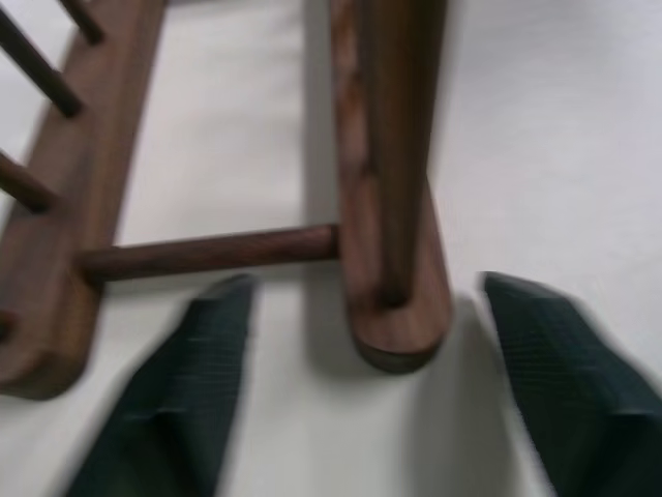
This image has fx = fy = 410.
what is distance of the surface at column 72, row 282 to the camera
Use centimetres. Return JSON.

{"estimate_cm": 10.8}

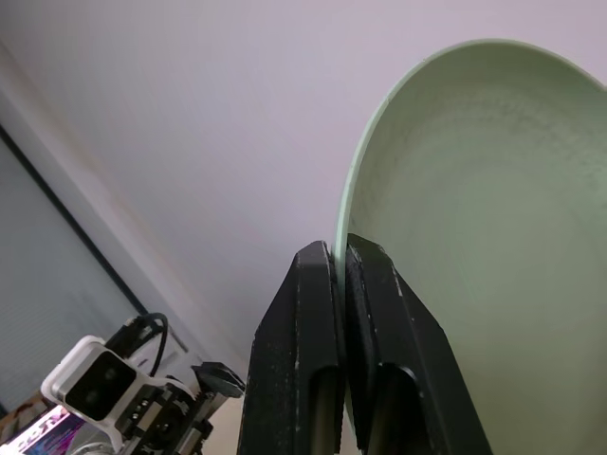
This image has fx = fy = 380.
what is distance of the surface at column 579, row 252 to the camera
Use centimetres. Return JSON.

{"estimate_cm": 16.1}

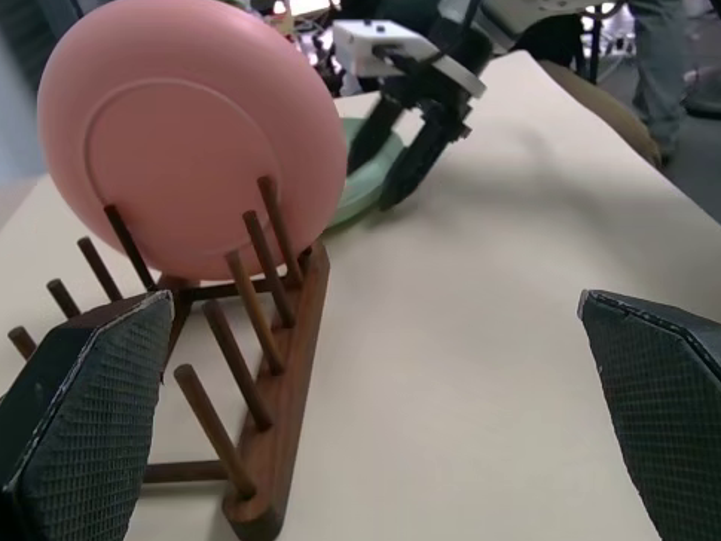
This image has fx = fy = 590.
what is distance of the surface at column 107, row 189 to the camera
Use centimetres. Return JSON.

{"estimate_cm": 34.6}

